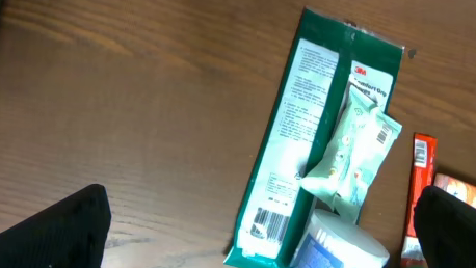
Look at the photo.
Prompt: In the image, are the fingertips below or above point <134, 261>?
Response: above

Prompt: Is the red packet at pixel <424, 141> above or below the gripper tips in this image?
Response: above

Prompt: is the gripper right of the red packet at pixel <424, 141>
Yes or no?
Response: no

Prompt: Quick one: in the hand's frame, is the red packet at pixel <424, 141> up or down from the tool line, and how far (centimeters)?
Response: down 18.1 centimeters

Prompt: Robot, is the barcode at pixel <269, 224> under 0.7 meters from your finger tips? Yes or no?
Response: yes

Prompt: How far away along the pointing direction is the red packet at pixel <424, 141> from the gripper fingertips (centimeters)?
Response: 28.2 centimeters

